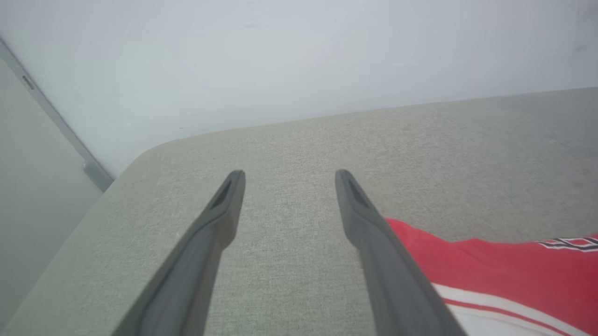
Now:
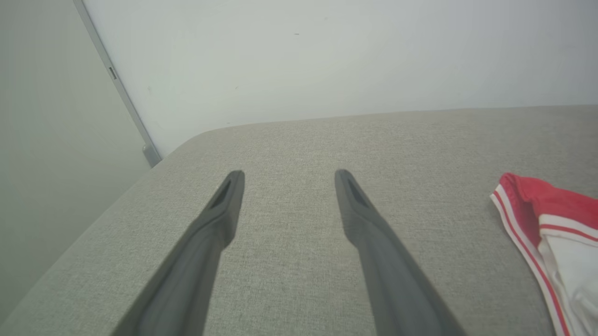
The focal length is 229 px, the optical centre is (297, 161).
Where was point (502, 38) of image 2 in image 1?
[461, 25]
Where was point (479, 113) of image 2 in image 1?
[446, 111]
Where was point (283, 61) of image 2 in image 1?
[237, 58]
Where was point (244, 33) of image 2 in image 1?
[186, 27]
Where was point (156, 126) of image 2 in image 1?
[95, 139]
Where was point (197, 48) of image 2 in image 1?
[131, 46]
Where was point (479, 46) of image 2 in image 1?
[439, 35]
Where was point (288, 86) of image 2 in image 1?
[245, 84]
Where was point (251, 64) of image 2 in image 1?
[199, 62]
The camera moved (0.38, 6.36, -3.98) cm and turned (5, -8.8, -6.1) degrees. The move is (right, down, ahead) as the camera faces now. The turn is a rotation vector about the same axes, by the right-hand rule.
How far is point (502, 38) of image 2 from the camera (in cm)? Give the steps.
In image 1: (461, 25)
Lens distortion: too large to triangulate
Estimated depth: about 51.5 cm
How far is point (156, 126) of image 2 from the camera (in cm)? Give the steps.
In image 1: (95, 139)
Lens distortion: too large to triangulate
Estimated depth: about 83.9 cm
